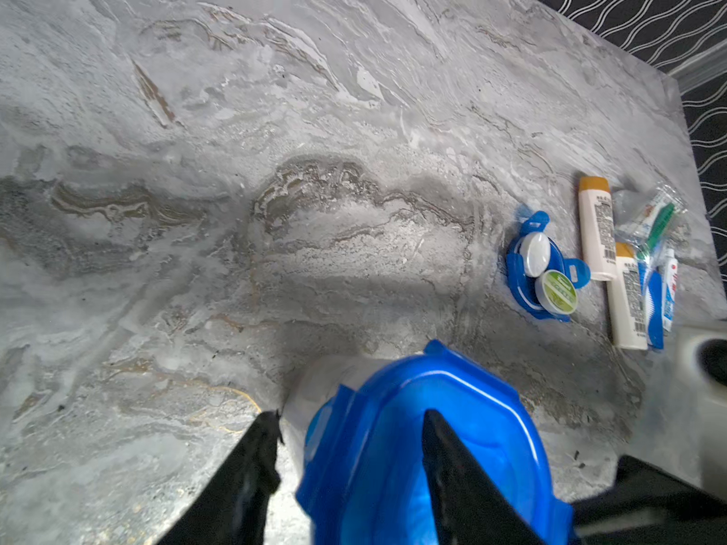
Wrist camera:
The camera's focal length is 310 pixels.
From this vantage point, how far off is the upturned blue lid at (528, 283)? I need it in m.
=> Close to 0.31 m.
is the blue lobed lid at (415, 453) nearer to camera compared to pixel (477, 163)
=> Yes
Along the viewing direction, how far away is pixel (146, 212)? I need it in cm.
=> About 19 cm.
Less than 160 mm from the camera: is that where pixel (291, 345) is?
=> No
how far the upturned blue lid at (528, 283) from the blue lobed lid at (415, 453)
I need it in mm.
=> That's roughly 266 mm.
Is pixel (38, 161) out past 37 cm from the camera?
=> No
